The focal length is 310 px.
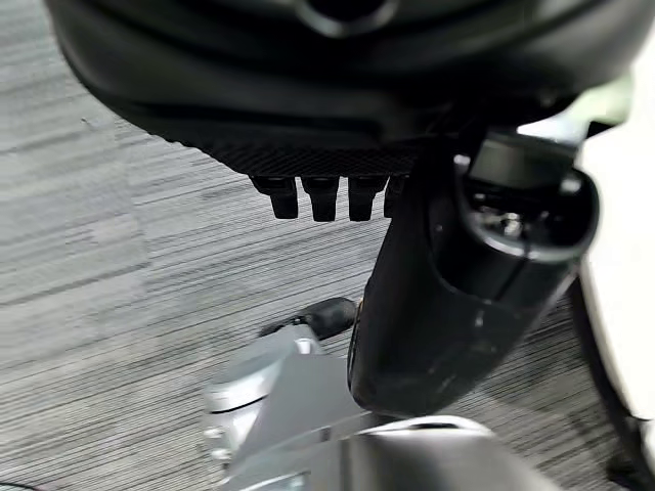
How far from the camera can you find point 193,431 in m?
0.54

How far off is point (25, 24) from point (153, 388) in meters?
0.82

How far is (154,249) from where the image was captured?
0.58 meters

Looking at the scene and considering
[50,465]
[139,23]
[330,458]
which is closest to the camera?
[139,23]

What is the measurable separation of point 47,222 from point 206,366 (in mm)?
399

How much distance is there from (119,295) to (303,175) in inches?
24.70

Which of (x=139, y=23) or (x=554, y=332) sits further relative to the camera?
(x=554, y=332)

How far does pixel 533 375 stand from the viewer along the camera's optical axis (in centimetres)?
60.4

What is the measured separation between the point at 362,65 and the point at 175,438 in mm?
666

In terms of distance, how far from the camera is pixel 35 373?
53.4 cm

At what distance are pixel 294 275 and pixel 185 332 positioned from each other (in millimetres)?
220

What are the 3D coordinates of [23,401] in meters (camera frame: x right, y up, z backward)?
(-0.558, -0.244, -0.526)

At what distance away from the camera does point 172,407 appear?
54.5 centimetres

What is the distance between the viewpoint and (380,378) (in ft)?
0.26

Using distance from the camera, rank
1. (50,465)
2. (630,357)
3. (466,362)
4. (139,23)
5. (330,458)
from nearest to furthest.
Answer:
(139,23), (466,362), (330,458), (630,357), (50,465)

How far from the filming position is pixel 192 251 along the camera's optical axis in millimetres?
588

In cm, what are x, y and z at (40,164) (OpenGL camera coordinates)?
(-58.1, 18.4, -58.3)

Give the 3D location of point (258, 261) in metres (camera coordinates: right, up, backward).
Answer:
(-0.165, -0.002, -0.595)

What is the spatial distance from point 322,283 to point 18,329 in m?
0.54

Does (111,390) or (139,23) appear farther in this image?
(111,390)

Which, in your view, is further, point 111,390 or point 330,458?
point 111,390

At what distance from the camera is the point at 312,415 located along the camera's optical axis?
0.17 m

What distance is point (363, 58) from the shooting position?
0.140 feet
